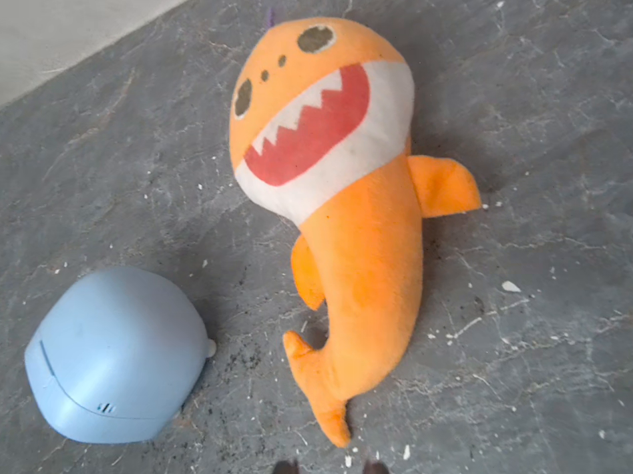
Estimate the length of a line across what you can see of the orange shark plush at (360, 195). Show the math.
Real size ≈ 17.9 cm
Opposite edges: (310, 19), (404, 350)
Apparent size = √((404 − 310)² + (350 − 19)²) = 344 px
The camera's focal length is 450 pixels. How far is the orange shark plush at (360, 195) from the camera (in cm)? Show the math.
Distance from the camera = focal length × real size ÷ apparent size = 450 × 17.9 ÷ 344 = 23.4 cm
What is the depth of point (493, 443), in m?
0.226
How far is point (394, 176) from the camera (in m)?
0.235
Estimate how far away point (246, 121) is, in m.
0.260
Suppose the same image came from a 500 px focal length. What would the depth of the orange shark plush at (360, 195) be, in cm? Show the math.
Distance from the camera = focal length × real size ÷ apparent size = 500 × 17.9 ÷ 344 = 26.0 cm
